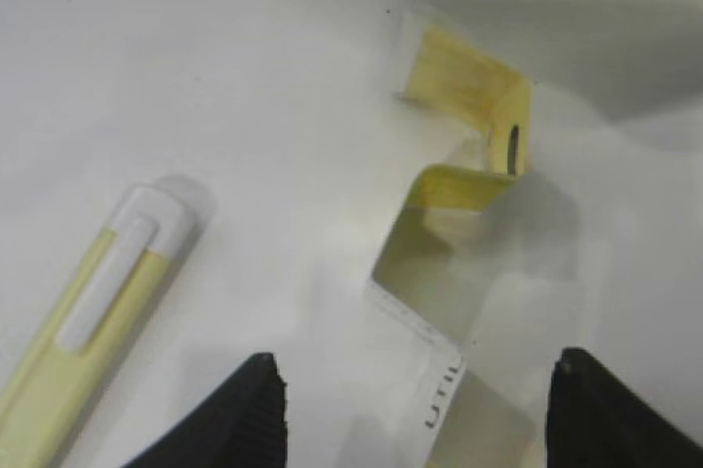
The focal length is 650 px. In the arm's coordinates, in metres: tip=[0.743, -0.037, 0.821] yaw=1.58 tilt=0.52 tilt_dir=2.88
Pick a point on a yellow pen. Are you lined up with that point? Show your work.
Yellow pen: at (67, 360)
Spot straight below the gripper: (390, 350)
Error right in the image ≈ -0.067 m
Error up in the image ≈ 0.001 m
Image right, in the arm's axes = (cos(yaw), sin(yaw)) = (cos(1.58), sin(1.58)) = (-0.009, 1.000)
Image up, in the arm's axes = (-sin(yaw), cos(yaw)) = (-1.000, -0.009)
Move = error right × image right + error up × image up = -0.067 × (-0.009, 1.000) + 0.001 × (-1.000, -0.009) = (0.000, -0.067) m
New position = tip + move = (0.743, -0.037) + (0.000, -0.067) = (0.743, -0.104) m
Length of the move = √(0.000² + (-0.067)²) = 0.067 m
Lined up (within 0.02 m)? 0.067 ≥ 0.02, so no
